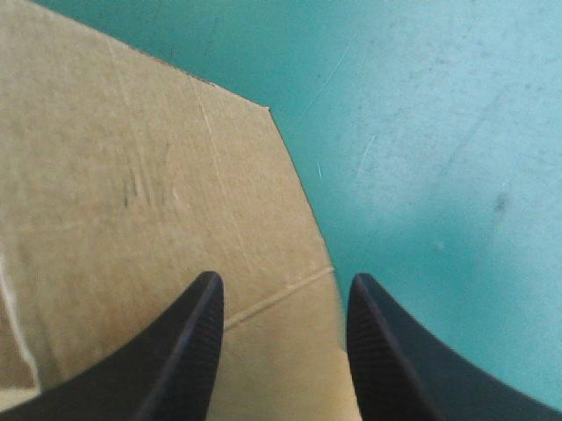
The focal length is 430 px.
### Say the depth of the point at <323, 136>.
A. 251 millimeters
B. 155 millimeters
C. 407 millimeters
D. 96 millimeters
A

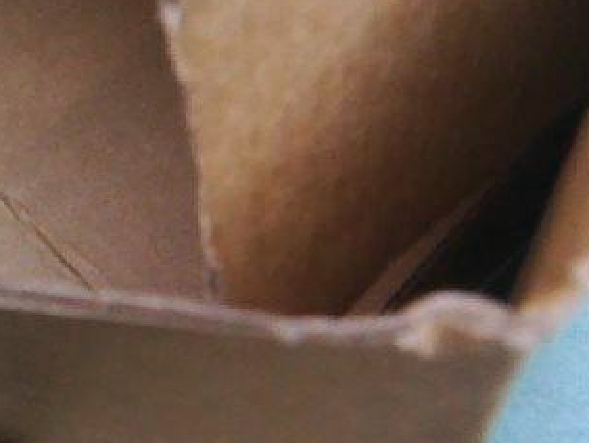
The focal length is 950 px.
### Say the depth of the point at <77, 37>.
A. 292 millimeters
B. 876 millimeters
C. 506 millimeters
A

